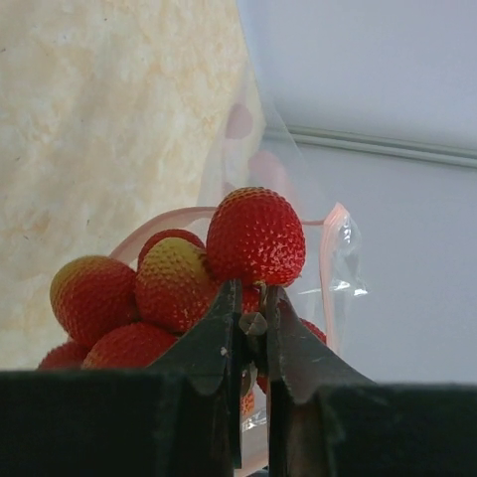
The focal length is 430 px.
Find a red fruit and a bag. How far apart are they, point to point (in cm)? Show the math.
Red fruit: at (256, 234), depth ≈ 15.0 cm
Bag: at (247, 139), depth ≈ 79.7 cm
Gap in the image plane ≈ 18.2 cm
Depth gap = 79.7 - 15.0 = 64.7 cm
Straight-line distance = sqrt(gap in the image plane^2 + depth gap^2) = sqrt(18.2^2 + 64.7^2) = 67.2 cm
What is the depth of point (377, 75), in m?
0.706
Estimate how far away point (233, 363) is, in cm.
8.0
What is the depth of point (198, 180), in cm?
62.2
